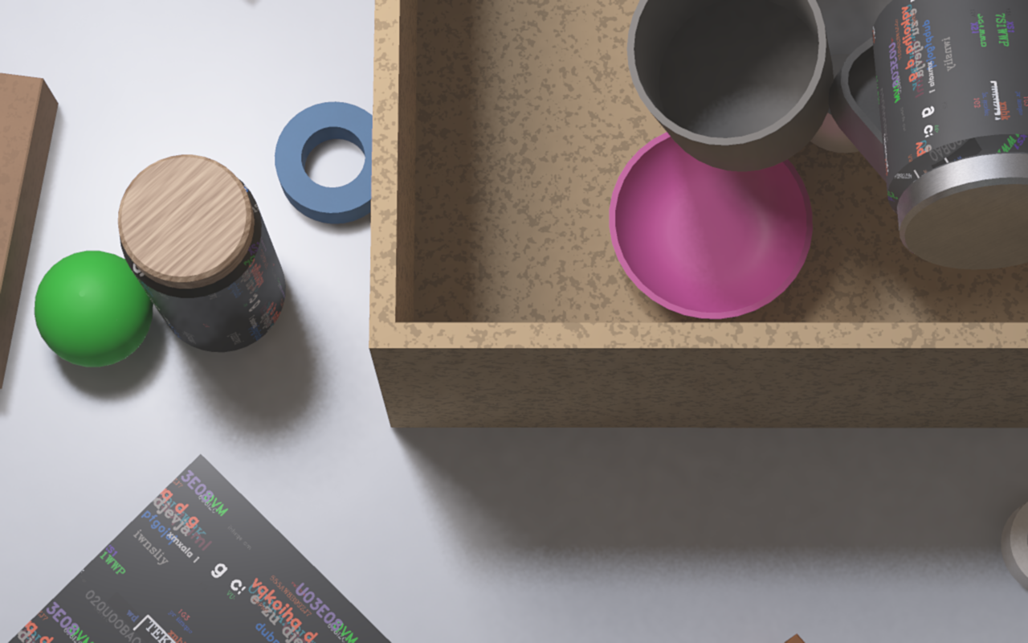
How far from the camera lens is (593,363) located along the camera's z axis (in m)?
0.875

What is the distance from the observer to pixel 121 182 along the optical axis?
104.2cm

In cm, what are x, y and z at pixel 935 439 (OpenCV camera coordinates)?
(20.8, 5.8, 101.2)

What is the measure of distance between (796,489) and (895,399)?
8.4cm

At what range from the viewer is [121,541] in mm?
971

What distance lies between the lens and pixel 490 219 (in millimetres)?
1035

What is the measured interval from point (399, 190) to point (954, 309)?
1.009ft

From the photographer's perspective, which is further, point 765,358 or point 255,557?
point 255,557

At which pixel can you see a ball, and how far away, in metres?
[92, 309], 0.968 metres

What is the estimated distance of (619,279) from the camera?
1.028m

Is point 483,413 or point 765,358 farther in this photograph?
point 483,413

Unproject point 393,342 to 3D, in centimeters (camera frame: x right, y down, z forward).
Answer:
(-5.0, 0.9, 84.7)

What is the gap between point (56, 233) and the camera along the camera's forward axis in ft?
3.396

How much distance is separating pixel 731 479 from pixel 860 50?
0.222m

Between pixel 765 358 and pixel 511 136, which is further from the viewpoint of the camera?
pixel 511 136

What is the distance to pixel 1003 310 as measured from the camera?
1.025 metres

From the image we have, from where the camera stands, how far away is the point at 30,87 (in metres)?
1.014

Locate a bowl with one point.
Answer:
[708,231]

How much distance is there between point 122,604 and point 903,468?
0.383 metres
